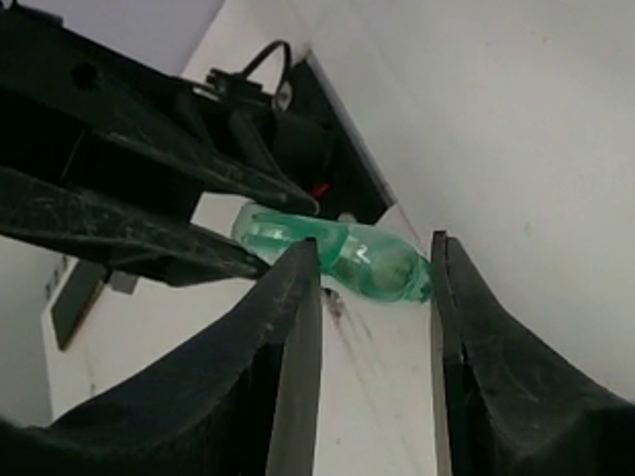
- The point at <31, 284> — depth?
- 112.9 cm
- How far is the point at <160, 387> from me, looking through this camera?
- 8.1 cm
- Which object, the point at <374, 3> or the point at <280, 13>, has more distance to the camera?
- the point at <280, 13>
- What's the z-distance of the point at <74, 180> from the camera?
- 26.2 cm
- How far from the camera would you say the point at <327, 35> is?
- 70.1 cm
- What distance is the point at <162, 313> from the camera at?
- 85.3 cm
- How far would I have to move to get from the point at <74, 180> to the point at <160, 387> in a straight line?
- 19.3 cm
